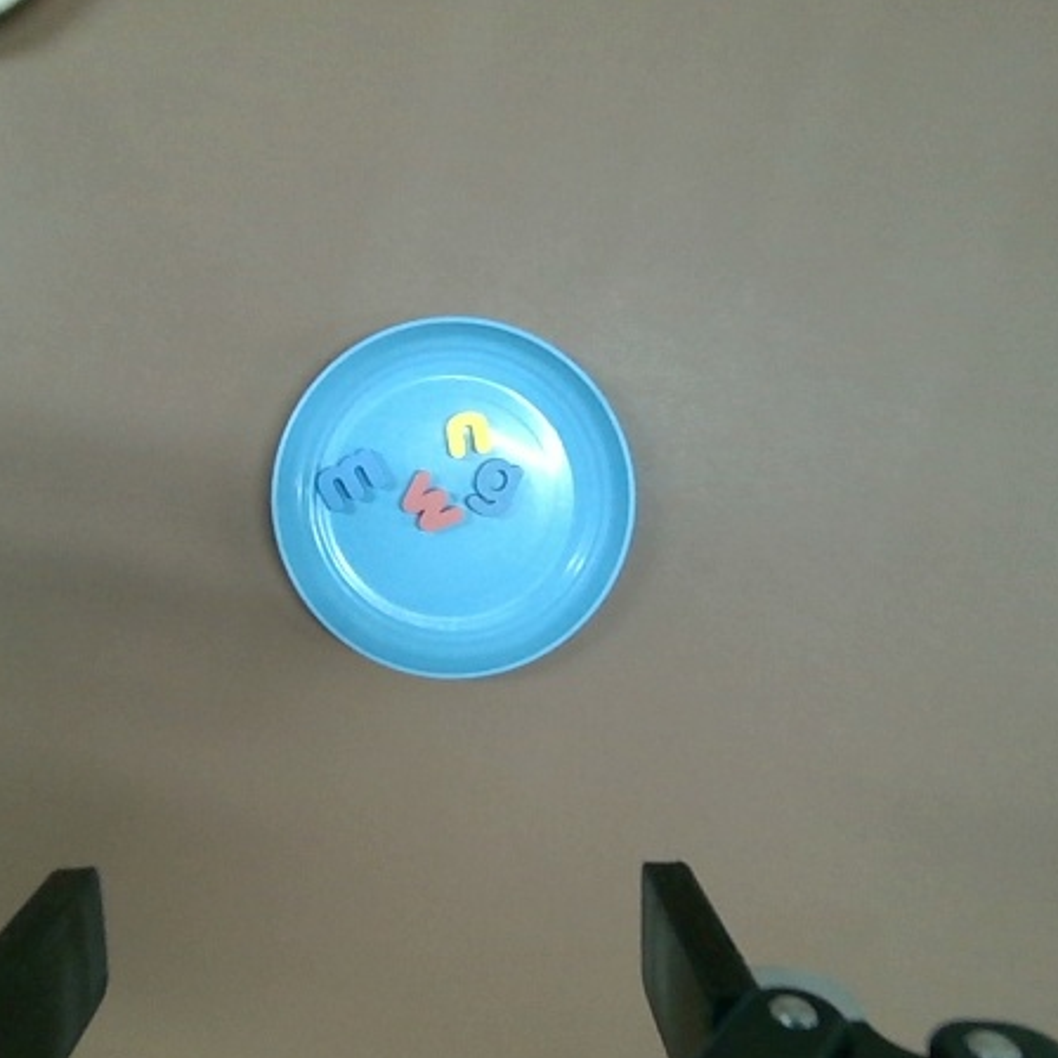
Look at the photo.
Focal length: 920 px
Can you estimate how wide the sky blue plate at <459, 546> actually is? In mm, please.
About 197 mm.
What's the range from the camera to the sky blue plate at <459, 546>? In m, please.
About 0.517 m.
